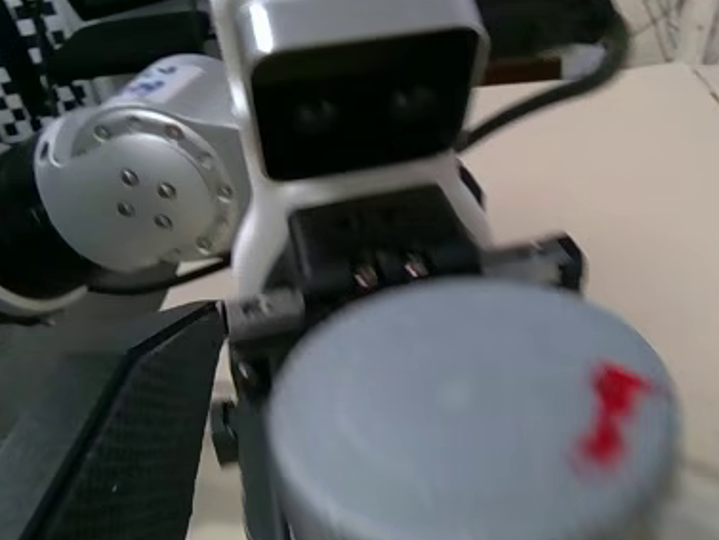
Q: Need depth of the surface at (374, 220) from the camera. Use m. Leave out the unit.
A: 0.158
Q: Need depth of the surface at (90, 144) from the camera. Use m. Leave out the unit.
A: 0.238
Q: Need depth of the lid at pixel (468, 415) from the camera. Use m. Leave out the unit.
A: 0.079
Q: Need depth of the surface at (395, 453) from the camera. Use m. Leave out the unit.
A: 0.077
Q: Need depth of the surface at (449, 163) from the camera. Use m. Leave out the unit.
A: 0.165
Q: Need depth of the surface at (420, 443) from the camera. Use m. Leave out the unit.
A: 0.077
